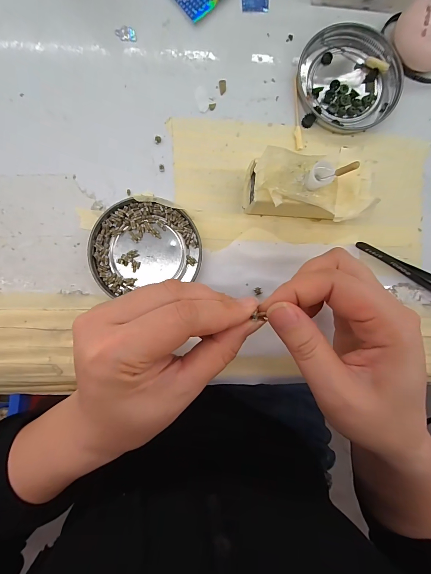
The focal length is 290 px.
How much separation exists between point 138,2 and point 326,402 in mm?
309

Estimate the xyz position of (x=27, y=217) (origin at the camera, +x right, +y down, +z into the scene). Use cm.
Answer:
(-14.1, -5.2, 21.7)

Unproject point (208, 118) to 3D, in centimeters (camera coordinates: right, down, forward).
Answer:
(-0.5, -12.9, 22.3)

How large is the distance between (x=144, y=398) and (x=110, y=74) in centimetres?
23.4

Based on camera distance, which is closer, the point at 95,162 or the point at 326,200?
the point at 326,200

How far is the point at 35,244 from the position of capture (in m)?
0.217

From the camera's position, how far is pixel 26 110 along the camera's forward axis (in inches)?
8.54

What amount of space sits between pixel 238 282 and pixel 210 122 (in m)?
0.125

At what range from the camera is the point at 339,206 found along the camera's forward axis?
0.631 ft

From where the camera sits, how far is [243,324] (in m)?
0.156

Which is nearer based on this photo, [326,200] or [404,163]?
[326,200]

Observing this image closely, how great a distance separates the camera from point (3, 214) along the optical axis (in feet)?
0.708

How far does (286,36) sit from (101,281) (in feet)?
0.777

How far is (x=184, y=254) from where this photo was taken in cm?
22.0

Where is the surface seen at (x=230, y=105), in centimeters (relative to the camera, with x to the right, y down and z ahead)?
(1.2, -14.0, 22.4)

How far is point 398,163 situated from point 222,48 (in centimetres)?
16.4

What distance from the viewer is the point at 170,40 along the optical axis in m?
0.222

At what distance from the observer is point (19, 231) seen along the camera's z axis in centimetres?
21.7

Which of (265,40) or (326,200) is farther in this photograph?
(265,40)

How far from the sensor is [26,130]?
0.711 ft

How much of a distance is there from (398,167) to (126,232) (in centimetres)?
21.8
